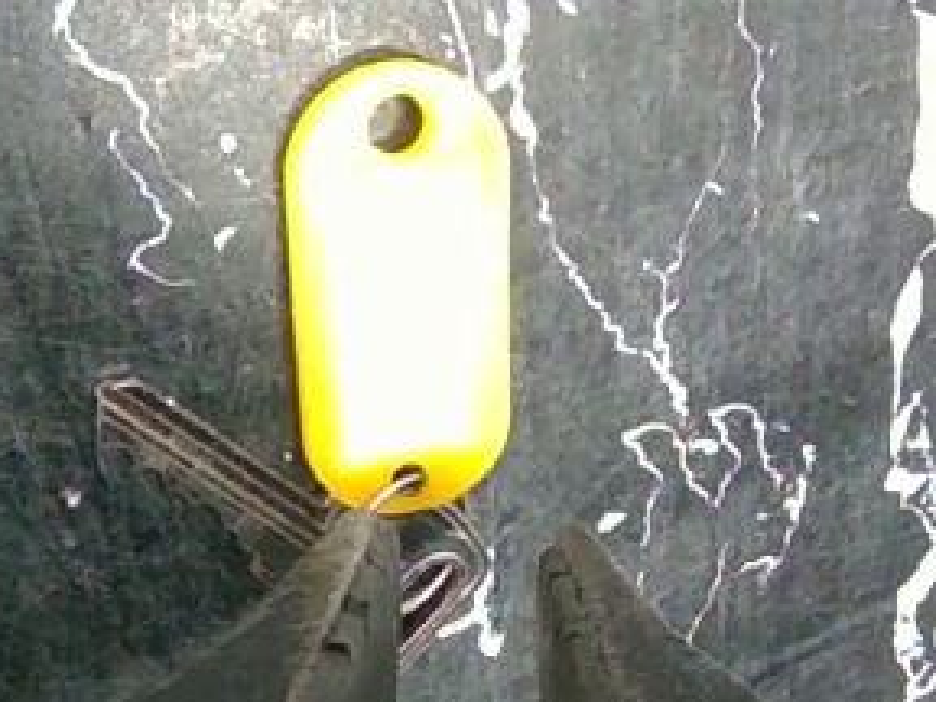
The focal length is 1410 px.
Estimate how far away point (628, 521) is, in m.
0.177
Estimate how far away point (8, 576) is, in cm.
13.8
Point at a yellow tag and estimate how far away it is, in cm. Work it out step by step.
Position in the image: (398, 147)
Edge pixels: (290, 286), (508, 286)
Apparent size = 508 − 290 = 218 px
Actual size ≈ 2.2 cm
Depth = focal length × actual size ÷ apparent size = 1410 × 2.2 ÷ 218 = 14.2 cm
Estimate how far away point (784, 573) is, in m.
0.197
